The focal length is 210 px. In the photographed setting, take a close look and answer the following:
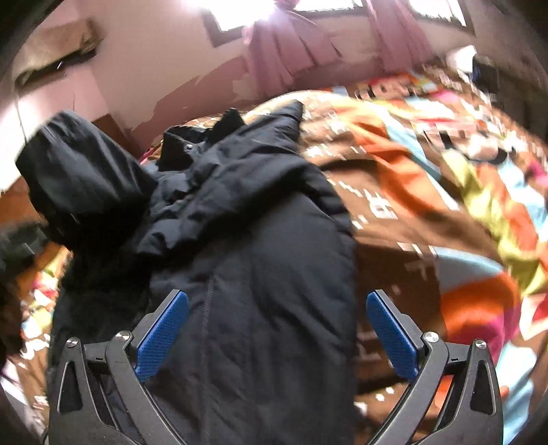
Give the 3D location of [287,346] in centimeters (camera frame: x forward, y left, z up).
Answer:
(11.7, -0.7, -7.1)

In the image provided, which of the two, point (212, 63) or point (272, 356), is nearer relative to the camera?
point (272, 356)

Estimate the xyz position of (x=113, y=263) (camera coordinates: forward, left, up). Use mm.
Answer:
(186, 184, -37)

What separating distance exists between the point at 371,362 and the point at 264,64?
1.200 meters

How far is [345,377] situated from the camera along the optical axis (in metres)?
0.096

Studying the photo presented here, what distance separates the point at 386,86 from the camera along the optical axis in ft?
2.232

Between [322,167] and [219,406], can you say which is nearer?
[219,406]

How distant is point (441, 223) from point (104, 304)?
34.8 cm

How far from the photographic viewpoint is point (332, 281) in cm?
13.2

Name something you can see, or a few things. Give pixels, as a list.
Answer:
- bright cartoon blanket (445, 191)

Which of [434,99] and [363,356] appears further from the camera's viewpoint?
[434,99]

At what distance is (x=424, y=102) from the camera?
1.801 feet

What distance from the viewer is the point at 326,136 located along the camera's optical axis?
0.931ft

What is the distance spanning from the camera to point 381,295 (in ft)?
0.308

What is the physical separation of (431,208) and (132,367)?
222 millimetres

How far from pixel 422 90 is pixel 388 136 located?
75.8cm

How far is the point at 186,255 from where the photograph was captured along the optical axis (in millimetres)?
184

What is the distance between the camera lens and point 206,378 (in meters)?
0.113
